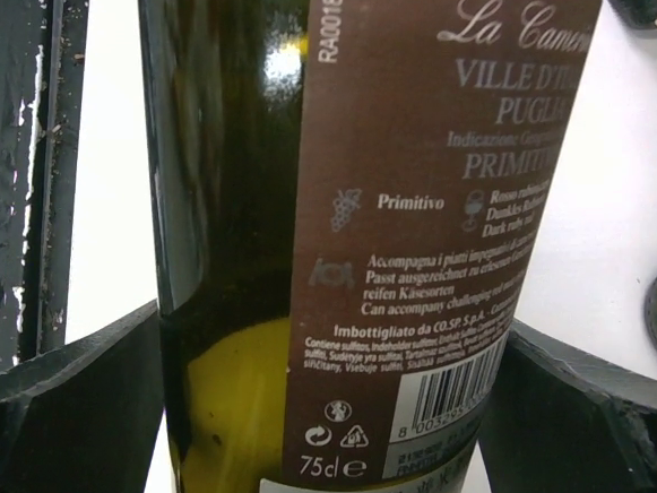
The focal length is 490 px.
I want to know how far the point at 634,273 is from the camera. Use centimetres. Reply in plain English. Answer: The distance between the lens and the point at 634,273 is 28.9 cm.
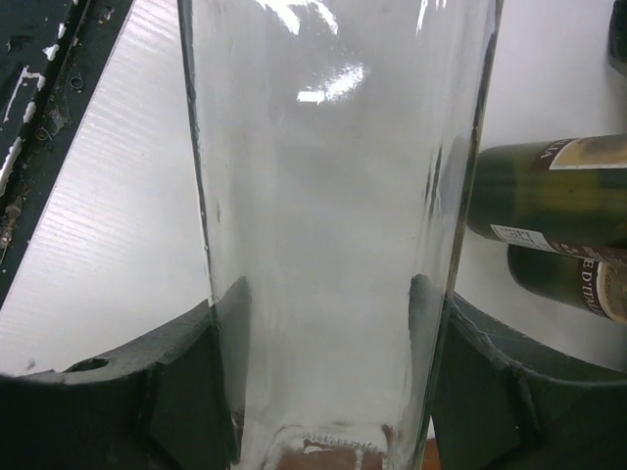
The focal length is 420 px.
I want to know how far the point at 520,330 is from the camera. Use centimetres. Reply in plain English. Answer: The distance between the lens and the point at 520,330 is 37.0 cm.
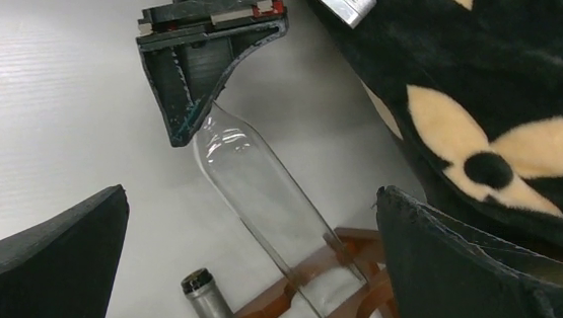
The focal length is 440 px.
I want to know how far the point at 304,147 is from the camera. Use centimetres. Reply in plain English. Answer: The distance between the lens and the point at 304,147 is 48.9 cm.
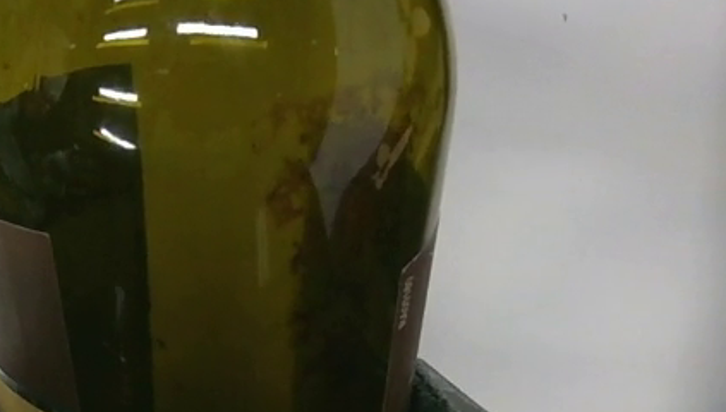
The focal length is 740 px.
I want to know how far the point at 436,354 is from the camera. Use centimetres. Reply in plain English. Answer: The distance between the lens and the point at 436,354 is 26.1 cm.
